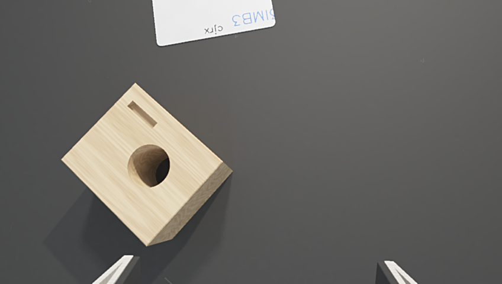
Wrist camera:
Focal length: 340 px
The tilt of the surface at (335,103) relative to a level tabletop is 0 degrees.
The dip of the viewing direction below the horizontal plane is 78 degrees.
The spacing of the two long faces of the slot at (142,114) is 5 mm.
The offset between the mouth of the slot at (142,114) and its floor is 4 mm.
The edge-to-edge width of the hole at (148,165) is 24 mm.
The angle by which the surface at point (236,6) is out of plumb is 90 degrees.
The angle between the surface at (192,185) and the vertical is 90 degrees.
